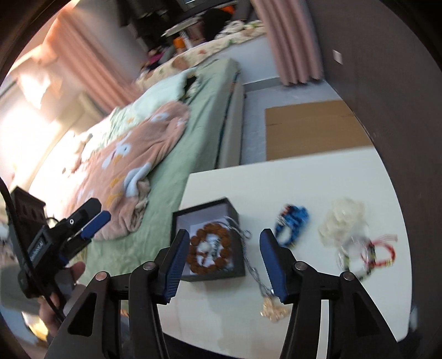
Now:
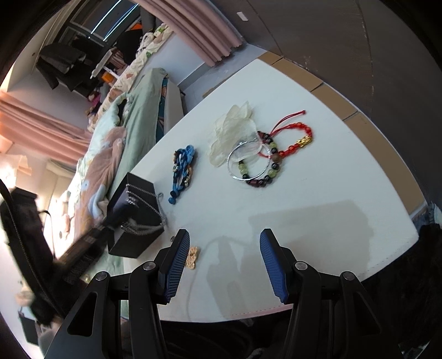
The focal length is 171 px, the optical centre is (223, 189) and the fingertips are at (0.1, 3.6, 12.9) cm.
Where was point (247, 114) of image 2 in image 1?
[365, 218]
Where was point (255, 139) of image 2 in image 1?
[363, 242]
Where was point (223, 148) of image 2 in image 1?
[336, 234]
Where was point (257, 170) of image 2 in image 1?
[355, 268]
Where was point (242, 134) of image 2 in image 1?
[355, 231]
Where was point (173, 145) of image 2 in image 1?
[269, 182]
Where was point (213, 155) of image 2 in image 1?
[327, 236]
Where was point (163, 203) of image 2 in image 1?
[249, 244]
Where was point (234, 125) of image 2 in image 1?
[351, 221]
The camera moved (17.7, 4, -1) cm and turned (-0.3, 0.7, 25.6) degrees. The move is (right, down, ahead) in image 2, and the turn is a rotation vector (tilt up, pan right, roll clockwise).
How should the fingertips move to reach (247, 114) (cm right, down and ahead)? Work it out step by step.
In image 1: (365, 218)
Lens distortion: too large to triangulate
Depth ≈ 20.4 cm
Right of the camera ≈ 3.1 cm
Down from the camera ≈ -9.8 cm
Offset = (right, down, depth) − fingertips = (3.1, -9.8, 20.4) − (0.1, 3.6, 12.9) = (3.0, -13.4, 7.5) cm
Between the fingers? no
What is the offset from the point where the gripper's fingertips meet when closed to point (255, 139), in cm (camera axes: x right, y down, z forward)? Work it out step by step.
In image 1: (363, 242)
Lens distortion: too large to triangulate
Depth ≈ 19.0 cm
Right of the camera ≈ 3.7 cm
Down from the camera ≈ -5.9 cm
Offset = (right, down, depth) − fingertips = (3.7, -5.9, 19.0) − (0.1, 3.6, 12.9) = (3.6, -9.5, 6.1) cm
Between the fingers? no
